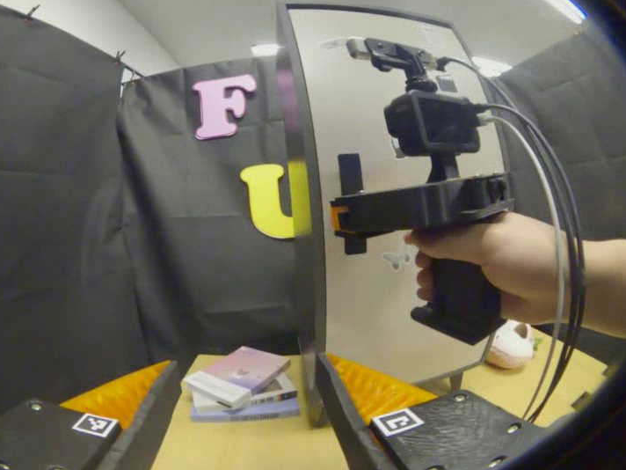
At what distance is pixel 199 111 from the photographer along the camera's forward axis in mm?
1016

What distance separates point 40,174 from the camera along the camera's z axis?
53.1cm

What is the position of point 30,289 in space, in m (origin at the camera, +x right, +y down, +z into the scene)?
(-0.784, 0.211, 0.485)

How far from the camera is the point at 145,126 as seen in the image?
96.2 centimetres

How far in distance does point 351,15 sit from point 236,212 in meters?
0.844

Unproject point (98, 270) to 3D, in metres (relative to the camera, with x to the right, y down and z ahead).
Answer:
(-0.727, 0.161, 0.758)

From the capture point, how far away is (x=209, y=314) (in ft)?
3.261

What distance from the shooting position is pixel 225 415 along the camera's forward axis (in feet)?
1.741

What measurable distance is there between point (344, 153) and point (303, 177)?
0.077m

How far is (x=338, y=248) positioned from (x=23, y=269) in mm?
840

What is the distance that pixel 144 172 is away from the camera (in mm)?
936

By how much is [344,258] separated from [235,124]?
2.920ft

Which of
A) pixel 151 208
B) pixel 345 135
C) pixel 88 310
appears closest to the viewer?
pixel 345 135

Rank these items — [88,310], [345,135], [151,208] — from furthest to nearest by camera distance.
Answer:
[151,208], [88,310], [345,135]

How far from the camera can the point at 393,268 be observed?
44.2cm

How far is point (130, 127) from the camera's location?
92.7 centimetres

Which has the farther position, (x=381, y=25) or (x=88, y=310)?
(x=88, y=310)

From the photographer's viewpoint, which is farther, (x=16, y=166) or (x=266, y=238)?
(x=266, y=238)

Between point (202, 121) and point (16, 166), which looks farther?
point (202, 121)

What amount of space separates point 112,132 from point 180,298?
0.846 metres

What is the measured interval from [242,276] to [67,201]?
2.310 feet

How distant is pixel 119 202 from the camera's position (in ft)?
2.927

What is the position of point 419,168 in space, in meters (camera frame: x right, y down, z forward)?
(0.183, -0.118, 0.435)
